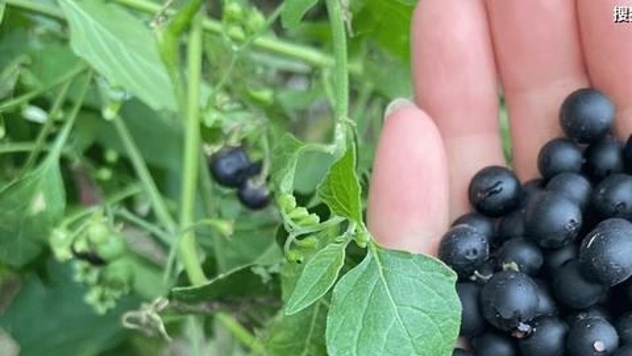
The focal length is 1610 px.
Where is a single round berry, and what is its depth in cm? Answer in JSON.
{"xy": [611, 252], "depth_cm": 32.3}
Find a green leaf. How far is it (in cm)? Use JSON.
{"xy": [394, 326], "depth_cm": 30.0}
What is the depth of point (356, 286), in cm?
30.2
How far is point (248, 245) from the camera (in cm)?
35.0
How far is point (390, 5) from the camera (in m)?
0.34
